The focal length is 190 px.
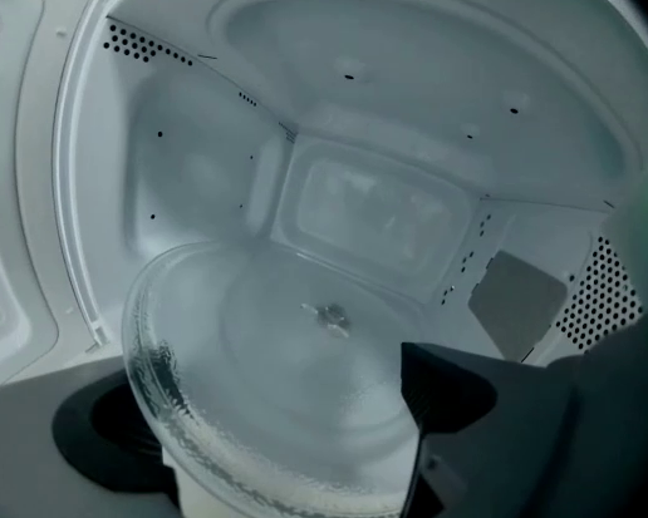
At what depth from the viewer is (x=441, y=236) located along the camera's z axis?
0.835 ft

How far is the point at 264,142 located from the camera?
0.653 feet

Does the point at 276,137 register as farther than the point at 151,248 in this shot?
Yes

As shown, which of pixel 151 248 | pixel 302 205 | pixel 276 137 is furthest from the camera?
pixel 302 205

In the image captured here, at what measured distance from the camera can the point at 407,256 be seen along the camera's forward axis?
27.8 centimetres

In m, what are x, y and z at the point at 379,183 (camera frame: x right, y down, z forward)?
(0.079, -0.104, 0.252)

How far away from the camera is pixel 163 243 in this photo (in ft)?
0.410

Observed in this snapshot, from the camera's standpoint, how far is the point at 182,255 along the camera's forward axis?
5.65 inches

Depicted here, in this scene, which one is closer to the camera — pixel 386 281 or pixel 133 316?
pixel 133 316

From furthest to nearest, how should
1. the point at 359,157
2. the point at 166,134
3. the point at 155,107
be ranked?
the point at 359,157, the point at 166,134, the point at 155,107

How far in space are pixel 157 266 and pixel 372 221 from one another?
263 millimetres

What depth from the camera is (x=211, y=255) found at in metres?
0.177

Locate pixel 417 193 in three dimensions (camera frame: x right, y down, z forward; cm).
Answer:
(12.9, -8.9, 24.5)

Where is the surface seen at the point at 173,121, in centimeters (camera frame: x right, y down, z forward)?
(-10.0, -9.8, 8.9)

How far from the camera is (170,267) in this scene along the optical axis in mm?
127

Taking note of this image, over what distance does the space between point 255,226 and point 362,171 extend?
17.0 cm

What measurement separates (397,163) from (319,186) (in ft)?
0.369

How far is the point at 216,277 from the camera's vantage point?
0.160 metres

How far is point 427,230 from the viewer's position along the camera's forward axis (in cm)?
25.8

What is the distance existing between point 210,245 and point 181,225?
0.047 metres

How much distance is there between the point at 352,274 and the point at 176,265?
0.242m

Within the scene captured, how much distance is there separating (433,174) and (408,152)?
0.162ft

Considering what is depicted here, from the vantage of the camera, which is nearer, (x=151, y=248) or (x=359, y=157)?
(x=151, y=248)
